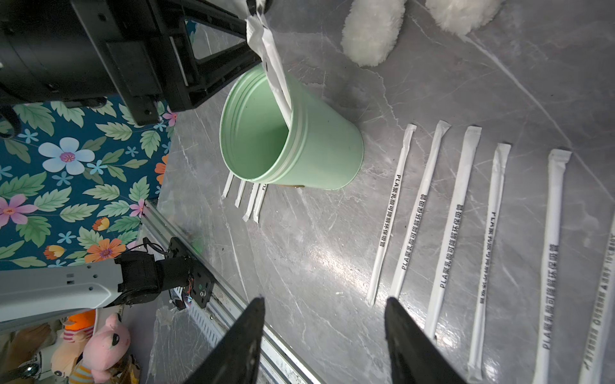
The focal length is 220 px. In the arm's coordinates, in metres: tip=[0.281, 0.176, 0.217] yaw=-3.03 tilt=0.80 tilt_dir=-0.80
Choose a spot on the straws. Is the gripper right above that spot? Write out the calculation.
Straws: pixel (416, 221)
Going straight down, the gripper lands at: (406, 252)
Gap right in the picture ≈ 0.013 m
Gap up in the picture ≈ 0.036 m
Picture right, in the arm's axes = (cos(yaw), sin(yaw)) = (cos(-3.03), sin(-3.03)) = (-0.994, -0.111)
Picture up, in the arm's axes = (-sin(yaw), cos(yaw)) = (0.111, -0.994)
Move = gap right · picture right + gap up · picture up = 0.013 · (-0.994, -0.111) + 0.036 · (0.111, -0.994) = (-0.009, -0.037) m
New position = tip + move = (0.281, 0.176) + (-0.009, -0.037) = (0.272, 0.139) m
Distance to move = √((-0.009)² + (-0.037)²) = 0.038 m
Lined up (within 0.02 m)? 0.038 ≥ 0.02, so no
